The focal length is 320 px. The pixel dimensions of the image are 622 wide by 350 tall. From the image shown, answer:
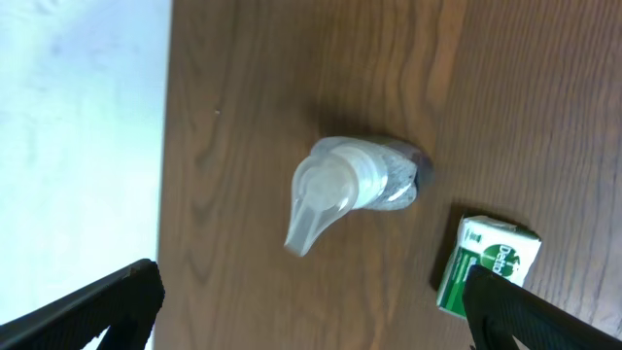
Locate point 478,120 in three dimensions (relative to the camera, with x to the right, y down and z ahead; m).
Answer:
(0.145, -0.045, 0.266)

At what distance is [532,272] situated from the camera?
0.264 meters

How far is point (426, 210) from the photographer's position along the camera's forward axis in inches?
11.64

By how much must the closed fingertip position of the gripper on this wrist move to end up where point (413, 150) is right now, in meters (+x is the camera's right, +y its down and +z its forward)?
(0.087, -0.054, 0.166)

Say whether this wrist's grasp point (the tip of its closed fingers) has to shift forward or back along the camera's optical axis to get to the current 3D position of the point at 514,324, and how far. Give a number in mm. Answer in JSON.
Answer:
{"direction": "back", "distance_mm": 23}

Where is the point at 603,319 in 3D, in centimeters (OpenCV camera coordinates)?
(23.3, 11.5, 24.7)

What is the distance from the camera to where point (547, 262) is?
0.846 feet

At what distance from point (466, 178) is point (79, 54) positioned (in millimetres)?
402

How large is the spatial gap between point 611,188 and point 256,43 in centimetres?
34.7

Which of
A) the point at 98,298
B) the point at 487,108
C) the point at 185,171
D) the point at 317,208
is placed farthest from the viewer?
the point at 185,171

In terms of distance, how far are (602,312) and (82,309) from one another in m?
0.342

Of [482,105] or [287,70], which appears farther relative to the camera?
[287,70]

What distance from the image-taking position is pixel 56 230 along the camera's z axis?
1.127 feet

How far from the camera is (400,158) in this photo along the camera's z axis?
20.5 cm

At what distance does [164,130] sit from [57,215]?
16.0 cm

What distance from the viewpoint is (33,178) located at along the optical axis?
315mm

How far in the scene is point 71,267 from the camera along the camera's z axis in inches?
14.48

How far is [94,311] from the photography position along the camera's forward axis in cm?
6.9

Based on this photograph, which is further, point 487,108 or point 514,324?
point 487,108

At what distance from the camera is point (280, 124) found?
0.353 metres

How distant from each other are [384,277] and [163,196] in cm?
32.4

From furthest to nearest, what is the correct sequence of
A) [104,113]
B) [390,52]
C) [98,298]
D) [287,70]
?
[104,113], [287,70], [390,52], [98,298]

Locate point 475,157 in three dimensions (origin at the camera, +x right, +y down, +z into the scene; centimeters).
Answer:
(14.5, -1.4, 27.1)

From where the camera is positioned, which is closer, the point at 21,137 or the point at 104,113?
the point at 21,137

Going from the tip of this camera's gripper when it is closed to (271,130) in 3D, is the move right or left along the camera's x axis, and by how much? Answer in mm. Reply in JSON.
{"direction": "left", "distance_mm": 41}

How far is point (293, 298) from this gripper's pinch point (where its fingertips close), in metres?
0.305

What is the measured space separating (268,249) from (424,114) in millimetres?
233
